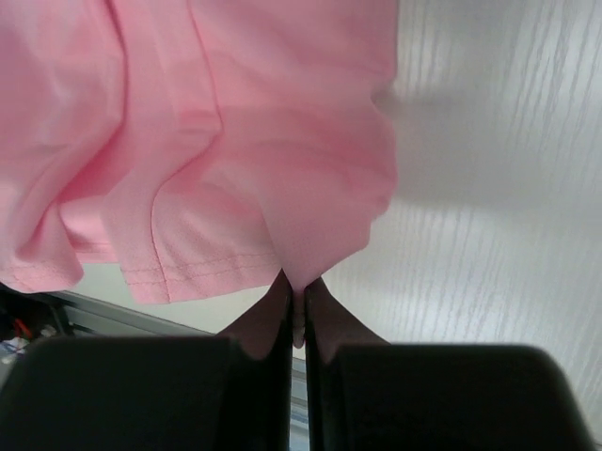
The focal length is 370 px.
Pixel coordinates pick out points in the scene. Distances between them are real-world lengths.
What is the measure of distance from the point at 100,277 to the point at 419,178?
282 millimetres

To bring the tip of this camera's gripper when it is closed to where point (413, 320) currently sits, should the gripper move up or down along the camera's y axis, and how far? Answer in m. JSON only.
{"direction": "down", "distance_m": 0.036}

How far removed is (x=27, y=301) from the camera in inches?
14.55

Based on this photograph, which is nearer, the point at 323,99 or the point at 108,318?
the point at 323,99

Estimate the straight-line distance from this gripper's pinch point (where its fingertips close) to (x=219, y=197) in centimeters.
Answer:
4.6

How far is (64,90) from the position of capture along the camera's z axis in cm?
20.8

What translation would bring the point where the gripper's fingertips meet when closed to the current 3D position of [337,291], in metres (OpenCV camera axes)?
(0.023, 0.021, 0.079)

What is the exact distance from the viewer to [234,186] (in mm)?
153

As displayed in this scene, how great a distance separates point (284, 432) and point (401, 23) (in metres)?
0.158

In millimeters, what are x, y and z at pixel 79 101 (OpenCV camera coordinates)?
(-126, -73, 206)

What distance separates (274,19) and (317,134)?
2.04 inches

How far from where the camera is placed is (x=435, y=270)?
0.649 ft

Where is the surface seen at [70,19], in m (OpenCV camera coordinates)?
(-0.122, -0.112, 0.192)

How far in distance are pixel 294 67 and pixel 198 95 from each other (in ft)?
0.175

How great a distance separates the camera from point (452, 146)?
0.167 meters

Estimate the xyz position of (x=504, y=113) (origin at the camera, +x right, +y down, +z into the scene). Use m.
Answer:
(0.086, -0.050, 0.154)

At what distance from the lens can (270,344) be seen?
0.073 meters

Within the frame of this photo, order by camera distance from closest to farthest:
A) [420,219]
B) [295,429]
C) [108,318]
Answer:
[420,219] → [295,429] → [108,318]

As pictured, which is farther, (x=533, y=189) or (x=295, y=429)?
(x=295, y=429)

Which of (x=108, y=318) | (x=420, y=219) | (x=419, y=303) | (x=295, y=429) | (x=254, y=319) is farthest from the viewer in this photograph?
(x=108, y=318)

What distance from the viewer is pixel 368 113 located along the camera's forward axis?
16.0cm

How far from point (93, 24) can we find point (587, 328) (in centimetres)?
29.5

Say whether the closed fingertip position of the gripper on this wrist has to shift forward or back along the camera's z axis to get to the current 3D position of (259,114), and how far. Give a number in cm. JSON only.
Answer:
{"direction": "forward", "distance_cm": 2.3}

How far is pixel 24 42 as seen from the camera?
20.8 cm

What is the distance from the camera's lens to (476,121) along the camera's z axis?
0.523 feet

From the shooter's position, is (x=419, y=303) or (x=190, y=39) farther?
(x=419, y=303)

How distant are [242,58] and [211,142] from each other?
41 millimetres
